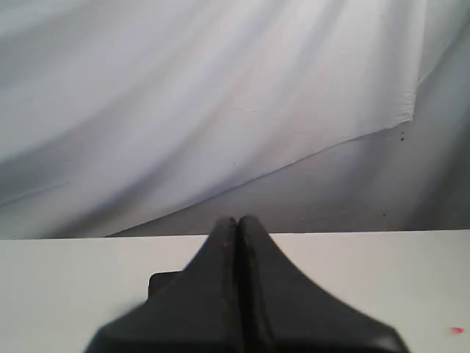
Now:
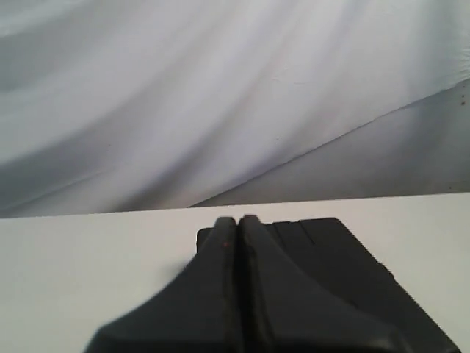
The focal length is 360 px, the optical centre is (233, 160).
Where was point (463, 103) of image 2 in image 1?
[402, 139]
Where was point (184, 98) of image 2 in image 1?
[145, 119]
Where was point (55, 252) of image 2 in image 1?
[6, 288]
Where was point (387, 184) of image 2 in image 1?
[331, 208]
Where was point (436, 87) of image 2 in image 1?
[380, 125]
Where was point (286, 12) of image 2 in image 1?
[248, 46]
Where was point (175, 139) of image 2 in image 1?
[133, 158]
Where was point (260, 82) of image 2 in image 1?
[220, 110]
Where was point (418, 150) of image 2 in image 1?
[360, 179]
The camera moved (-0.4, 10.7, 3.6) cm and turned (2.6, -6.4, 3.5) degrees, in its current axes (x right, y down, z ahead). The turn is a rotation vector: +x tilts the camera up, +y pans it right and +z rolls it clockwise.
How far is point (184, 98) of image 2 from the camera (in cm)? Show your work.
Same point in image 1: (145, 119)
Lens distortion: small
With the camera's turn undone = (145, 119) rotated by (-2.6, 6.4, -3.5) degrees = (185, 140)
Disparity in y = 140 - 98 = 42 px
Pixels from centre = 140 - 160 = -20 px
Depth = (focal length × move down - pixels from centre × move ahead) / disparity = (360 × 10.7 - (-20) × 3.6) / 42 = (3852 - (-72)) / 42 = 3924 / 42 = 93.4 cm
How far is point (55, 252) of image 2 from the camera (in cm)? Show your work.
Same point in image 1: (6, 288)
Lens distortion: small
With the camera's turn undone = (6, 288) rotated by (-2.6, 6.4, -3.5) degrees = (63, 310)
Disparity in y = 310 - 252 = 58 px
Pixels from centre = 310 - 160 = 150 px
Depth = (focal length × move down - pixels from centre × move ahead) / disparity = (360 × 10.7 - 150 × 3.6) / 58 = (3852 - 540) / 58 = 3312 / 58 = 57.1 cm
